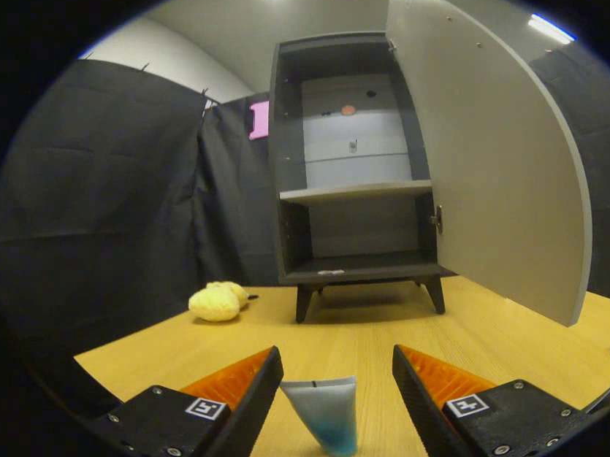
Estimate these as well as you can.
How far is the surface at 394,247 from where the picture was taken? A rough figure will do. 27in
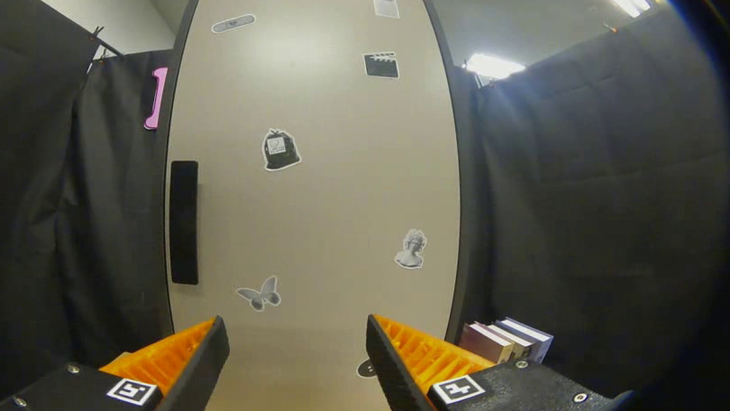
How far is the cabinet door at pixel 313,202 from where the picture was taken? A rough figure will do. 12in
